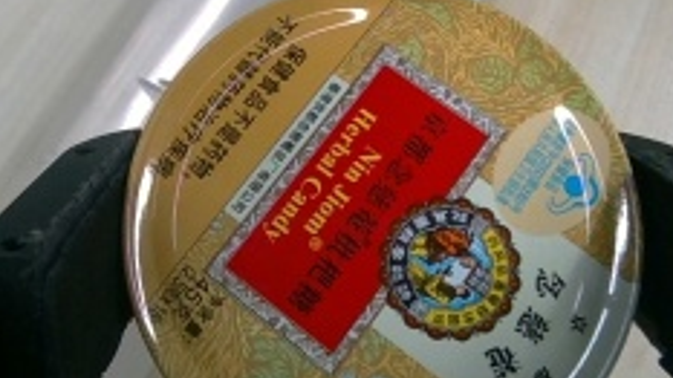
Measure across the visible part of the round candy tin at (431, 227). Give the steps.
Actual span ≈ 6.4 cm
Edge pixels: (128, 227), (636, 227)
Span in pixels = 636 − 128 = 508 px
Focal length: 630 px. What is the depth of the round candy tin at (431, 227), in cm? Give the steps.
Distance from the camera = focal length × actual span ÷ span in pixels = 630 × 6.4 ÷ 508 = 7.9 cm
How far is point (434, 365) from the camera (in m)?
0.075
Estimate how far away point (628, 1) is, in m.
0.252
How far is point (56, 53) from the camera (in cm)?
24.0
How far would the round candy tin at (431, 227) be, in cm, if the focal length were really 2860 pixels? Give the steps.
Distance from the camera = focal length × actual span ÷ span in pixels = 2860 × 6.4 ÷ 508 = 36.0 cm
